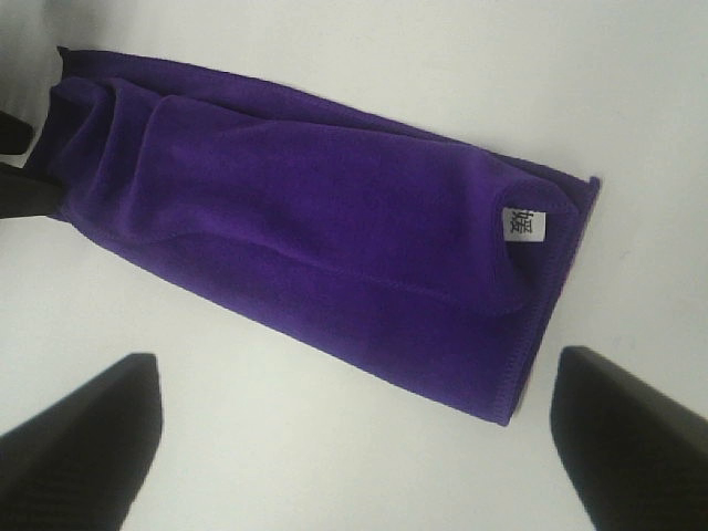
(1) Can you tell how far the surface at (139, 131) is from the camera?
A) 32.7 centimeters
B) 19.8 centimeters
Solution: A
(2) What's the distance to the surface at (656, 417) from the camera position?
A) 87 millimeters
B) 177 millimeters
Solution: A
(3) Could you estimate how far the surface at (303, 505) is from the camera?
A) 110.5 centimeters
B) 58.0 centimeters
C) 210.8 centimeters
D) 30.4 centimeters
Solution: D
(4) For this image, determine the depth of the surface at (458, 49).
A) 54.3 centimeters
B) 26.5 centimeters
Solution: B
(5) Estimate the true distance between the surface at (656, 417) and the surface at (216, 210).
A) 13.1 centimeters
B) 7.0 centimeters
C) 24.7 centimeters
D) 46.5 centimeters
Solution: C
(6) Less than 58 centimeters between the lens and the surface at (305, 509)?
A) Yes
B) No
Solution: A
